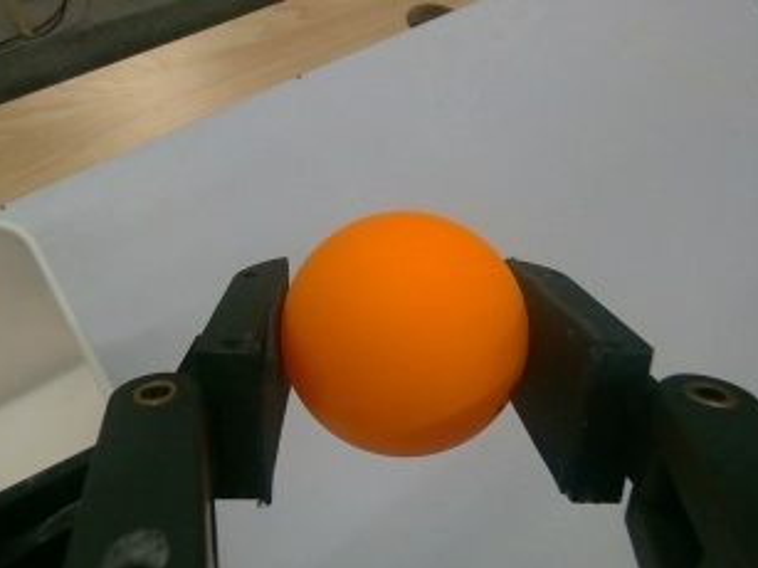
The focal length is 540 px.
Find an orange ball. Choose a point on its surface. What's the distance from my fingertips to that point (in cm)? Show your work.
Where the fingertips would meet: at (388, 306), depth ≈ 11.2 cm
Orange ball: at (403, 307), depth ≈ 8.4 cm
Ahead = object depth - fingertip depth = 8.4 - 11.2 = -2.8 cm
Right of the fingertips ≈ 0.0 cm
Down from the fingertips ≈ 0.0 cm
Distance = √(ahead² + right² + down²) = √((-2.8)² + 0.0² + 0.0²) = 2.8 cm
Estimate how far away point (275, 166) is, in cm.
32.8
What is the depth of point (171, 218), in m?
0.305
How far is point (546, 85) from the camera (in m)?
0.383
